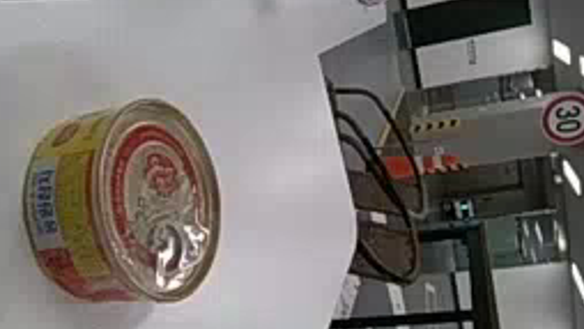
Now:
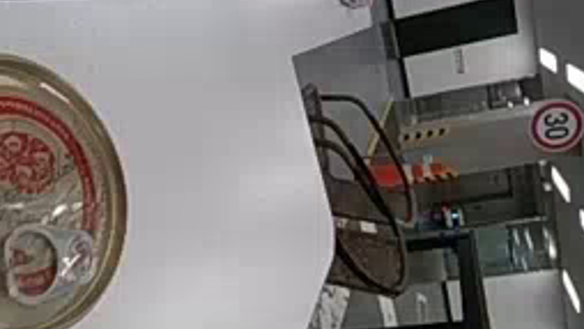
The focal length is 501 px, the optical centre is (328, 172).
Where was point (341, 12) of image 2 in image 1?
[358, 10]
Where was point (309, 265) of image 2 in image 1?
[336, 253]
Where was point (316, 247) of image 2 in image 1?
[341, 237]
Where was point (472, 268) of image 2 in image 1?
[481, 259]
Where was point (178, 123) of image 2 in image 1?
[237, 133]
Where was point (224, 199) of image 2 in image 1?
[271, 195]
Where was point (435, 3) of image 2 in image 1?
out of view
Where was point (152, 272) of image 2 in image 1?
[223, 257]
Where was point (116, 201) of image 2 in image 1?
[212, 202]
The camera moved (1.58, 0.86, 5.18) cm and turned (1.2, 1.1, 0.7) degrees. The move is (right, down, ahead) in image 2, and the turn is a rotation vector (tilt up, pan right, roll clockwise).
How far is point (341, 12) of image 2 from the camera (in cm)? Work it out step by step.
Same point in image 1: (358, 10)
Lens distortion: small
With the camera's turn undone = (358, 10) rotated by (-1.2, -1.1, -0.7) degrees = (346, 21)
Shift in y = 21 - 12 = 9 px, too small to triangulate
Depth ≈ 133.6 cm
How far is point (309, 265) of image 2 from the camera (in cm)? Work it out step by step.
Same point in image 1: (336, 253)
Lens distortion: small
With the camera's turn undone = (336, 253) rotated by (-1.2, -1.1, -0.7) degrees = (327, 264)
Shift in x = 327 - 309 = 18 px
Pixels from centre = 327 - 328 = -1 px
Depth = (focal length * move right - pixels from centre * move ahead) / shift = (501 * 1.58 - (-1) * 5.18) / 18 = (791.58 - (-5.18)) / 18 = 796.76 / 18 = 44.3 cm
